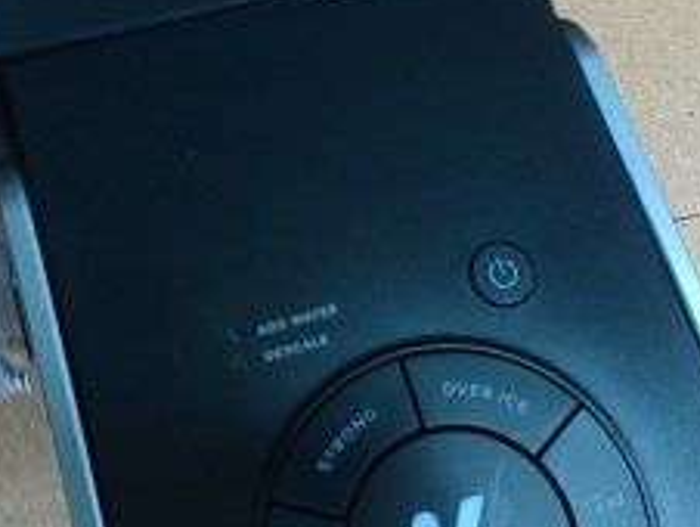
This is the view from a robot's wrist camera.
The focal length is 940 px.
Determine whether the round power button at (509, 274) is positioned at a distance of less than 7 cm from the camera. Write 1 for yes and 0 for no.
0
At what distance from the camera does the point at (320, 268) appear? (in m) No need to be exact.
I'd estimate 0.17 m.
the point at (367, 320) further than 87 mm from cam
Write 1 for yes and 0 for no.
1
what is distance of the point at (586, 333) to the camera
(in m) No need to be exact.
0.17 m from the camera.
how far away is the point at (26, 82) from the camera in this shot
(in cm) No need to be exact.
Close to 17 cm.
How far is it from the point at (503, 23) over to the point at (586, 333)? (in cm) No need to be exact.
Straight line: 6 cm.
